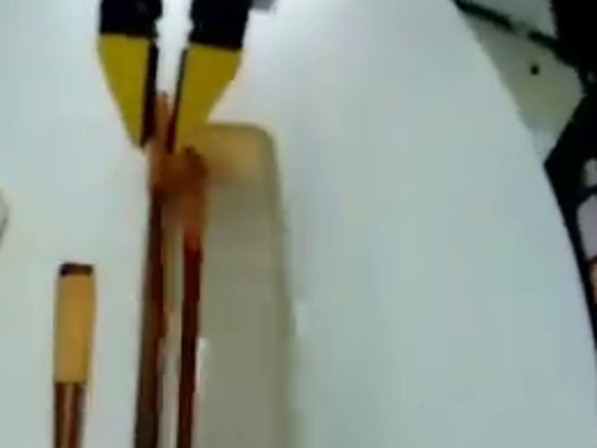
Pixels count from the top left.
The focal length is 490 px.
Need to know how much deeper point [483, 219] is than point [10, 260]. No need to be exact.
3 inches

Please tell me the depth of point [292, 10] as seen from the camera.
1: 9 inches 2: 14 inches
2

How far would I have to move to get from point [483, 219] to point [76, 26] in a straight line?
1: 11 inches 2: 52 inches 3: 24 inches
1

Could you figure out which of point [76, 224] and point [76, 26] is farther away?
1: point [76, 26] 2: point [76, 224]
1

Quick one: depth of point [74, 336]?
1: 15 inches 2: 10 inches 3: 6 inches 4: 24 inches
3

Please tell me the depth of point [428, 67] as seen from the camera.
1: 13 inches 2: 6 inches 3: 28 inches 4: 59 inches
1

